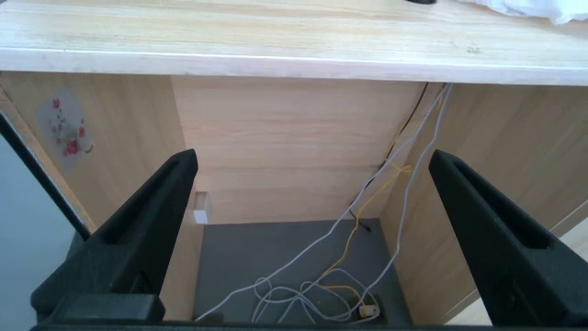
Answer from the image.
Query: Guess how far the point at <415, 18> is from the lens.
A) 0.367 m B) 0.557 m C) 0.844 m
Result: A
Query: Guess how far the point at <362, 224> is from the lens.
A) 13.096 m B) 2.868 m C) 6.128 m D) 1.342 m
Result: D
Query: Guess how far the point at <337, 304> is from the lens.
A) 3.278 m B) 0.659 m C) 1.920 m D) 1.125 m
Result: D
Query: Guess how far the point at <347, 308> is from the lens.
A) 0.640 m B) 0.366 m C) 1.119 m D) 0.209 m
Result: C
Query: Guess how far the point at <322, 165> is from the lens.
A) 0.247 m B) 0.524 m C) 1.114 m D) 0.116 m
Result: C
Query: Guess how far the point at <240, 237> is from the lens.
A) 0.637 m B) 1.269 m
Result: B
